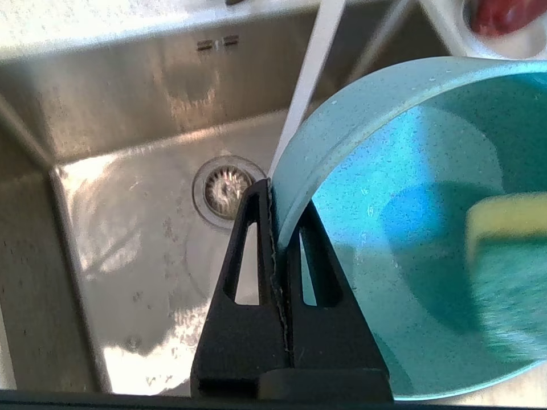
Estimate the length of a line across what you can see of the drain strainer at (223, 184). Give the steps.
Real size ≈ 10.6 cm
Opposite edges: (202, 217), (242, 158)
Size in pixels = √((242 − 202)² + (217 − 158)²) = 71 px
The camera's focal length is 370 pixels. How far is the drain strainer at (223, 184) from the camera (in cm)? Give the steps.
Distance from the camera = focal length × real size / size in pixels = 370 × 10.6 / 71 = 55.2 cm
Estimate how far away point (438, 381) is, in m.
0.132
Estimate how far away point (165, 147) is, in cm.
52.7
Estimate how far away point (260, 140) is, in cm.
56.0
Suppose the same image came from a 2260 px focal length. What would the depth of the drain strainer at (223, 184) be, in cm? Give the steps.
Distance from the camera = focal length × real size / size in pixels = 2260 × 10.6 / 71 = 337.4 cm
